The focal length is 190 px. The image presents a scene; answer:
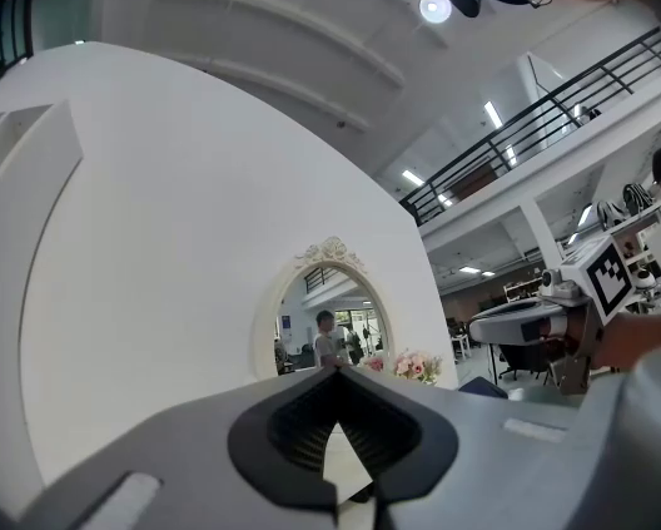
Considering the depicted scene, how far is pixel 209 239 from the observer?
0.486 m

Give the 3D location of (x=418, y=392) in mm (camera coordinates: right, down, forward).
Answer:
(36, 51, 62)

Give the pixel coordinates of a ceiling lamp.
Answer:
[437, 8]

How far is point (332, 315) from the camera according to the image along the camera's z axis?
626 millimetres

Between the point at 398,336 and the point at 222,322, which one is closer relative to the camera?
the point at 222,322

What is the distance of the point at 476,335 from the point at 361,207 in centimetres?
89.3

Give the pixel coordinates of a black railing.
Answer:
(543, 117)

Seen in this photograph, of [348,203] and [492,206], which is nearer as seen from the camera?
[348,203]

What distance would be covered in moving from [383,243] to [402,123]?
4380 millimetres

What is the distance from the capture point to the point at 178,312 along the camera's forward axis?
0.378 meters

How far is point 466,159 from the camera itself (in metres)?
2.718

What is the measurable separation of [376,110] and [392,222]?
13.196 feet

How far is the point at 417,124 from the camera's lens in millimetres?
3609

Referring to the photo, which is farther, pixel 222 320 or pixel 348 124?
pixel 348 124

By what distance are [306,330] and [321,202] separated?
537 millimetres

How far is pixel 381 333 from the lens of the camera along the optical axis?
0.706 m

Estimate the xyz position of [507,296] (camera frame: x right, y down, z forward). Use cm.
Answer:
(591.5, 94.3, 484.7)

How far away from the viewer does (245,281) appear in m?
0.495

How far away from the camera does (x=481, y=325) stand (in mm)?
161
